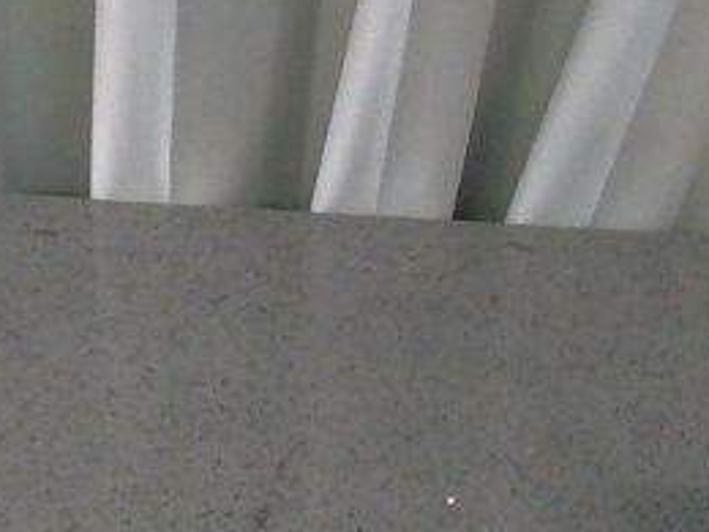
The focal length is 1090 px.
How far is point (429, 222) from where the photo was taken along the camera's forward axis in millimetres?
678

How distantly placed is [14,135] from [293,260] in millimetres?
192

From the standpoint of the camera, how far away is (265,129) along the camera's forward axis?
0.66 metres

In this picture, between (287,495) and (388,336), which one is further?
(388,336)

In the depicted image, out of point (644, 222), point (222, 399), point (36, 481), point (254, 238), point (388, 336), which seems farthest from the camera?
point (644, 222)

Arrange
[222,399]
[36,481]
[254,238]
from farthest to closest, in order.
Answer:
[254,238], [222,399], [36,481]

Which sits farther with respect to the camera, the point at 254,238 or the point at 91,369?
the point at 254,238

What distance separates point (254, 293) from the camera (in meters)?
0.59

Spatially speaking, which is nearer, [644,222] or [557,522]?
[557,522]

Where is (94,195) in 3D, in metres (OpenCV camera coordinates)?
(-0.160, -0.043, 0.654)

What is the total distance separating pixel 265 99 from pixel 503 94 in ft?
0.46

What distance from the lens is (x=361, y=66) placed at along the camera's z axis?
0.60 m

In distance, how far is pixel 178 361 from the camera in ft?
1.77

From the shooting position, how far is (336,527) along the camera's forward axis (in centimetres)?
46.4

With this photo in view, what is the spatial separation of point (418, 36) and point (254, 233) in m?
0.15

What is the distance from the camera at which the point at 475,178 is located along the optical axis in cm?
69.5

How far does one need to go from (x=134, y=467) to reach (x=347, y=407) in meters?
0.11

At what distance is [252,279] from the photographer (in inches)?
23.86

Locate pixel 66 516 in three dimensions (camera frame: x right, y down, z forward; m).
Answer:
(-0.120, 0.105, 0.445)

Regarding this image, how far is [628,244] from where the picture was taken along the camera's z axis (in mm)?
683

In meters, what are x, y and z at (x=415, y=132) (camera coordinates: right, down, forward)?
(0.033, -0.077, 0.636)

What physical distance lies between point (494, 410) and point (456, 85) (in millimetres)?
186

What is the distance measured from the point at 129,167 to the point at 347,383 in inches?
7.92
